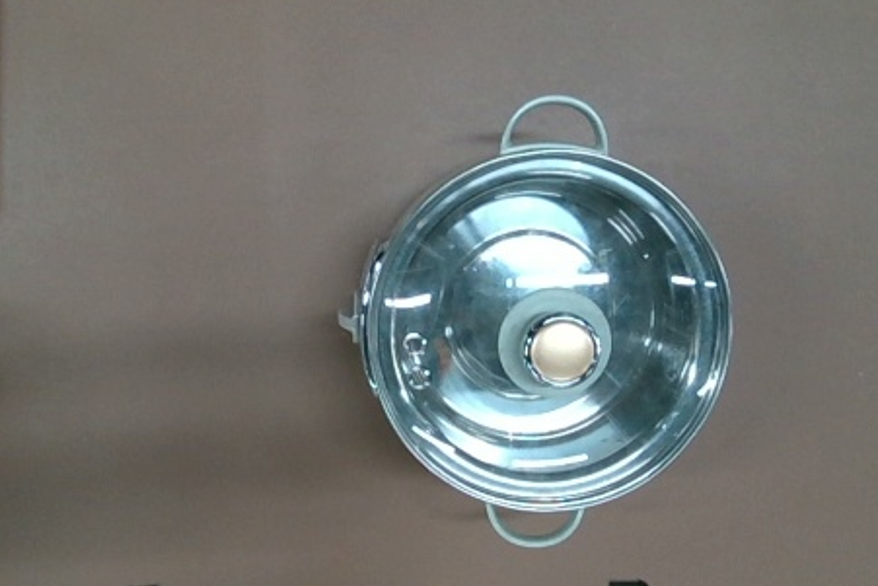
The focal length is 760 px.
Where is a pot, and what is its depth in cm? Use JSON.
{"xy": [549, 349], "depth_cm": 45.1}
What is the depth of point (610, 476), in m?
0.530
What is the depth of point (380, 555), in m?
0.651
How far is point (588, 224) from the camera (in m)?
0.568
